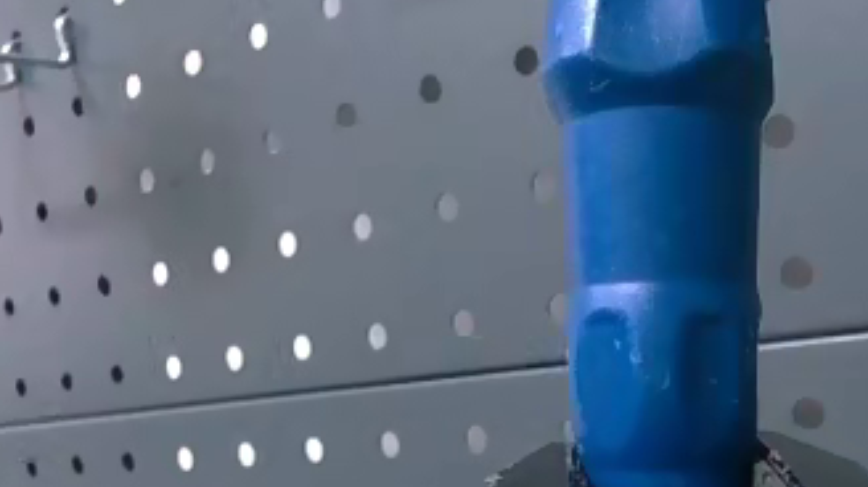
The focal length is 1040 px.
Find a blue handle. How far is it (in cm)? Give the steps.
Location: (660, 80)
Opposite edges: (570, 243), (755, 243)
Span in the image = 755 - 570 = 185 px
Actual span ≈ 1.6 cm
Distance from the camera = focal length * actual span / span in the image = 1040 * 1.6 / 185 = 9.0 cm
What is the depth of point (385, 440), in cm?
25.8
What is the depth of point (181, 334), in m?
0.292
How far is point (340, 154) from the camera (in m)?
0.255
